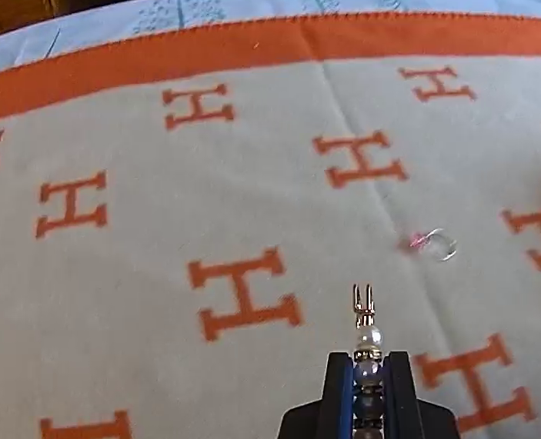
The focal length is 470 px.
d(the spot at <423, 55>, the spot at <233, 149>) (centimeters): 18
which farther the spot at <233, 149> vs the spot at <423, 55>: spot at <423, 55>
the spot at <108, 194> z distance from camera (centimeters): 27
